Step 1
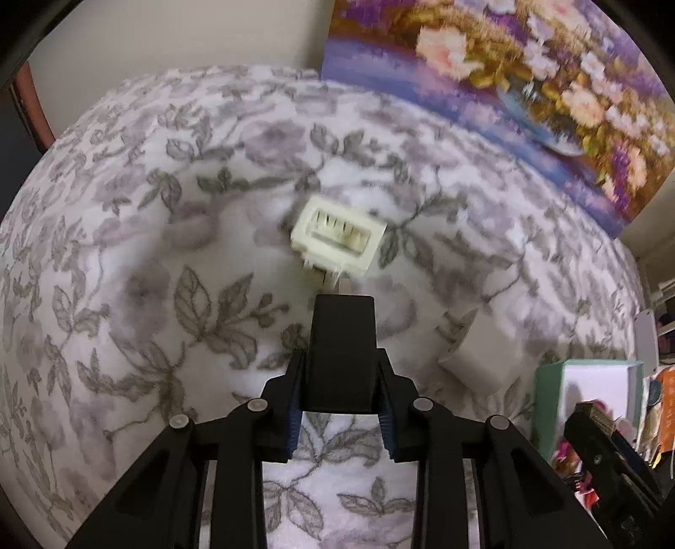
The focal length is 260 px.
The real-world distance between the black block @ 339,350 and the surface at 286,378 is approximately 2.4 cm.
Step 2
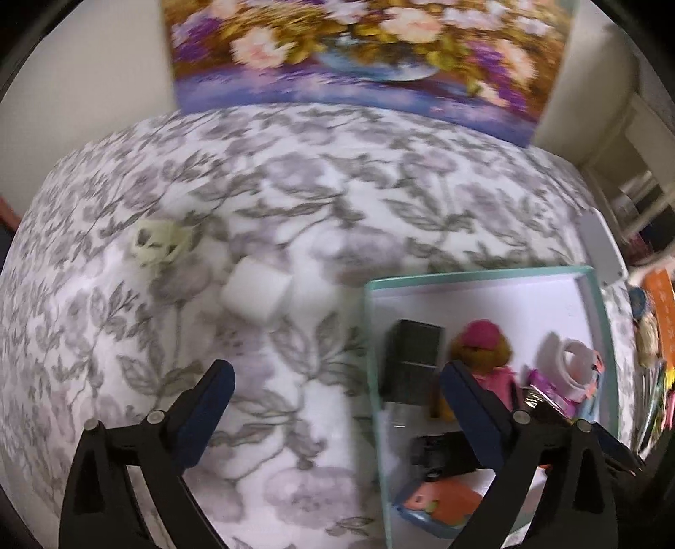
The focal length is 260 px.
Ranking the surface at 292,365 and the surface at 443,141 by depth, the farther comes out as the surface at 443,141.
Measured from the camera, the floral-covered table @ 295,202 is 22.6 cm away.
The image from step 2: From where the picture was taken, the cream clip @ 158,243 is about 18.5 cm away.
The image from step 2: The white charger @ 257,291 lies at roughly 17.0 cm from the camera.
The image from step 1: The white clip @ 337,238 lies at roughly 15.3 cm from the camera.
